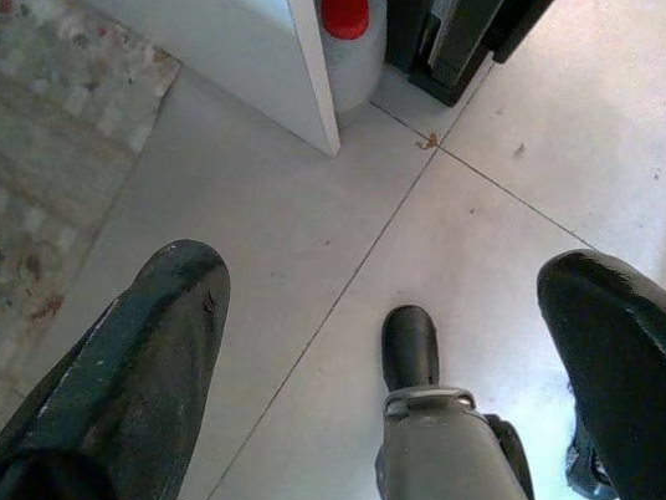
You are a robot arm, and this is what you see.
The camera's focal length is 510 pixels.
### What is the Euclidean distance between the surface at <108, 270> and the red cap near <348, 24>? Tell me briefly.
Approximately 46.0 centimetres.

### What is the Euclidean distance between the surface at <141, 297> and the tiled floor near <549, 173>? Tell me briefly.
Approximately 63.8 centimetres.

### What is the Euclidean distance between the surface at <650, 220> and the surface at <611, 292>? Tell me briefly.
Approximately 64.9 centimetres.

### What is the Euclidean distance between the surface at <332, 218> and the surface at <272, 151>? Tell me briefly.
Approximately 11.6 centimetres.

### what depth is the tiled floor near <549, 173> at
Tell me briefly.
Maybe 62.8 centimetres.

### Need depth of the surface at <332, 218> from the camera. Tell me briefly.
It's about 65.0 centimetres away.

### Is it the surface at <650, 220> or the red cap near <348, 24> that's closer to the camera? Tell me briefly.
Pretty sure it's the red cap near <348, 24>.

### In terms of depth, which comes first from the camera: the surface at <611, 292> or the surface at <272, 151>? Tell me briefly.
It's the surface at <611, 292>.

